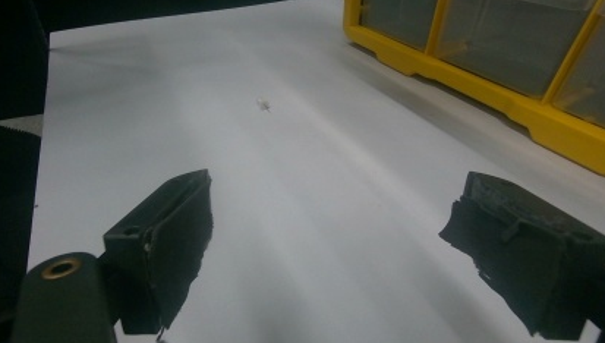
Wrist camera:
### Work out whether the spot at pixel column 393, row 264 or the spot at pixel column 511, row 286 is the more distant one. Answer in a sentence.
Looking at the spot at pixel column 393, row 264 and the spot at pixel column 511, row 286, the one further back is the spot at pixel column 393, row 264.

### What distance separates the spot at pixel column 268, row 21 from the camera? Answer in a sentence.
The distance between the lens and the spot at pixel column 268, row 21 is 19.8 inches.

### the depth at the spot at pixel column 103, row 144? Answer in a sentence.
The photo places the spot at pixel column 103, row 144 at a depth of 10.3 inches.

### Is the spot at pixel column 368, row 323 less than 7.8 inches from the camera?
yes

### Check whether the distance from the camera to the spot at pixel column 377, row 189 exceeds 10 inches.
no

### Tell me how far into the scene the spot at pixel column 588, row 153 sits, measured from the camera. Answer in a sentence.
Relative to the camera, the spot at pixel column 588, row 153 sits at a depth of 8.7 inches.

